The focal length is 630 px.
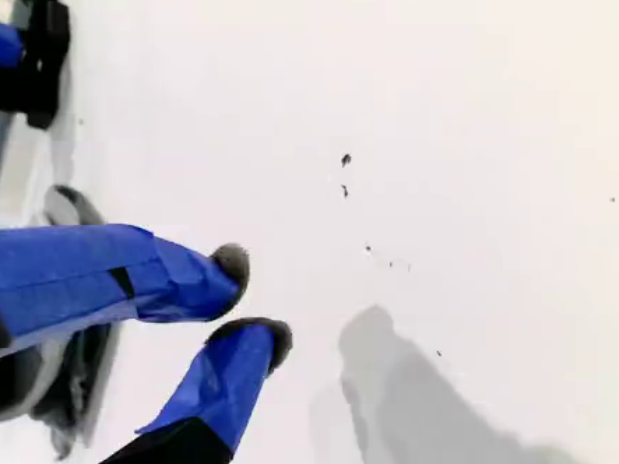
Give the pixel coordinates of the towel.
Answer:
[6, 385]

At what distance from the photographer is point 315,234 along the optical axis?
189 mm

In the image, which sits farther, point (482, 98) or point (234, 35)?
point (234, 35)

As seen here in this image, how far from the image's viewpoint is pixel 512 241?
128 millimetres

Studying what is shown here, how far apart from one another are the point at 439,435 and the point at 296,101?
0.121 meters

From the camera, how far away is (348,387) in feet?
0.533

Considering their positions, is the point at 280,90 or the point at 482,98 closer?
the point at 482,98

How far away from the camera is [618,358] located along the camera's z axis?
0.105m

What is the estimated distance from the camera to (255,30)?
25.0 centimetres

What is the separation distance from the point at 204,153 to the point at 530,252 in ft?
0.587

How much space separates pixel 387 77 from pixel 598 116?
2.64 inches

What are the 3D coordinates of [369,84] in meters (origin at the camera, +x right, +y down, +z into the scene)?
(0.017, -0.041, 0.179)

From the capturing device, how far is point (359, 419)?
15.7 centimetres

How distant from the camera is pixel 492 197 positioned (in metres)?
0.134

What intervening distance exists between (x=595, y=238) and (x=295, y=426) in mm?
103

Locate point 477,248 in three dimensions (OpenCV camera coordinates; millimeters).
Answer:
(36, 3, 135)

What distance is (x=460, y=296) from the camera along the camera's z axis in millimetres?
136
